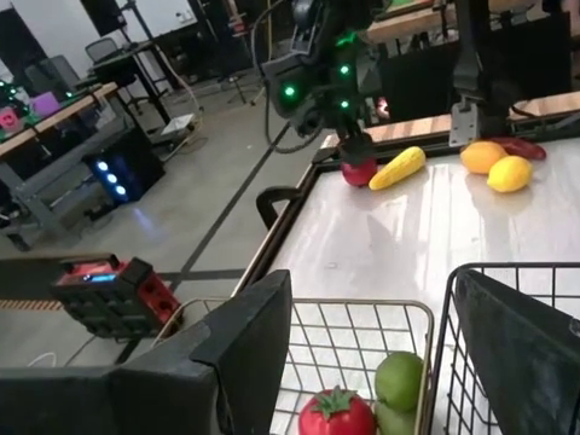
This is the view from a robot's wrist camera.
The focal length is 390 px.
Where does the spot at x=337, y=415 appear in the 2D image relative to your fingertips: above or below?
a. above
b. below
b. below
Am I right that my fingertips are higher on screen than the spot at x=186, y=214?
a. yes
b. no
b. no
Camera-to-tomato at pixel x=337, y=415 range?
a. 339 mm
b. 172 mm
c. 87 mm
a. 339 mm
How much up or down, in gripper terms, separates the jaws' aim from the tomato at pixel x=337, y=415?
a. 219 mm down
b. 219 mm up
a. 219 mm down
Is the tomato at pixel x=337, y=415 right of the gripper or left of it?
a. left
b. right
a. left
